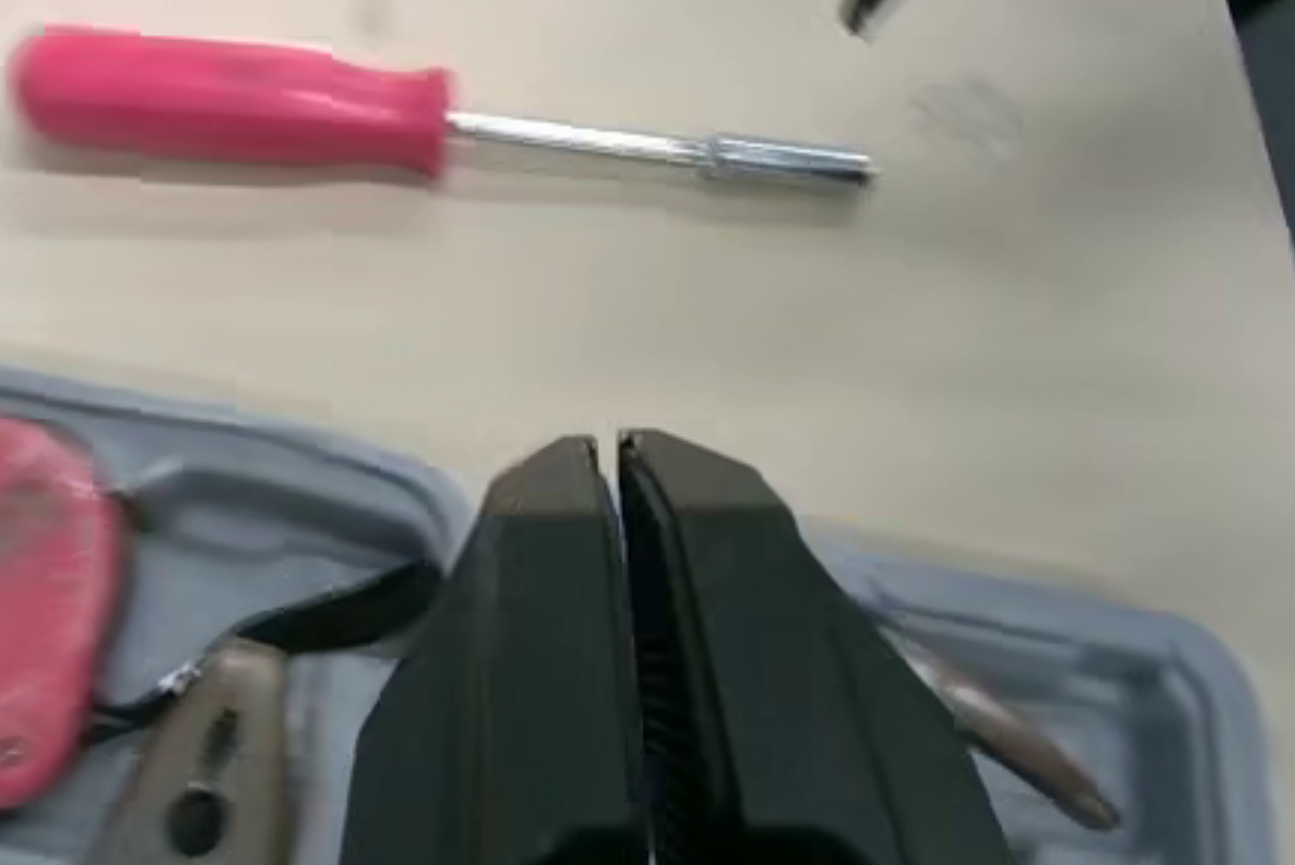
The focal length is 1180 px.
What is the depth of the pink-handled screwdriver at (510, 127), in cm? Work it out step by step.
Actual size ~ 16.9 cm
Edge pixels: (14, 82), (869, 160)
Size in the image = sqrt((869 - 14)**2 + (160 - 82)**2) = 859 px
Distance from the camera = focal length * actual size / size in the image = 1180 * 16.9 / 859 = 23.2 cm
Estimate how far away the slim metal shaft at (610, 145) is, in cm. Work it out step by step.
Actual size ~ 8.4 cm
Edge pixels: (460, 132), (874, 170)
Size in the image = sqrt((874 - 460)**2 + (170 - 132)**2) = 416 px
Distance from the camera = focal length * actual size / size in the image = 1180 * 8.4 / 416 = 23.8 cm
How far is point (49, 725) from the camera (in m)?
0.169
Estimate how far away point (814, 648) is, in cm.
6.8
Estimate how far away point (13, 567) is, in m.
0.178
